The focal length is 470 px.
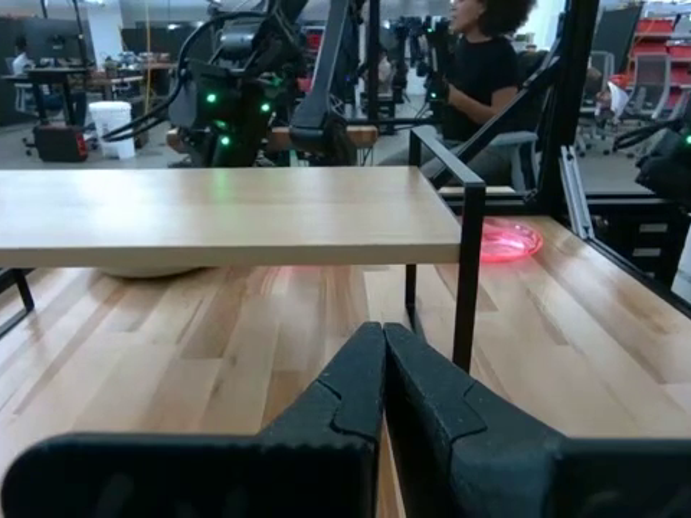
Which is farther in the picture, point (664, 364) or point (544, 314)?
point (544, 314)

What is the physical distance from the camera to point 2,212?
303 mm

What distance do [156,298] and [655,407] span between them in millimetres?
469

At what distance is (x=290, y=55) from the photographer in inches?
23.16

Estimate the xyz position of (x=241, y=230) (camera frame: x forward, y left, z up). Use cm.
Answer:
(26.6, 5.9, 1.6)

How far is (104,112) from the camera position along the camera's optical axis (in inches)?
183.25

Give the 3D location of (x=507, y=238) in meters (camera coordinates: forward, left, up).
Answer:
(0.653, -0.227, 0.029)

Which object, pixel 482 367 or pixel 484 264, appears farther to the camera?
pixel 484 264

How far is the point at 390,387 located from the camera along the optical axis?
86 mm

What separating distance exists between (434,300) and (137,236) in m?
0.32

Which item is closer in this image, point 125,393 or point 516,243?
point 125,393

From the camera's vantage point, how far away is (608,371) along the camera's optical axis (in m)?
0.38

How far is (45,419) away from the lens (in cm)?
33.3

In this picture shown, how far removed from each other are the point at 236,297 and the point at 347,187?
21.7cm

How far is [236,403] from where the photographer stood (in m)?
0.35

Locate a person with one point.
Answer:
(474, 65)

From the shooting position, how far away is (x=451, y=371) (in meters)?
0.08

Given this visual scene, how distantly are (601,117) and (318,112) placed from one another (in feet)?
16.54
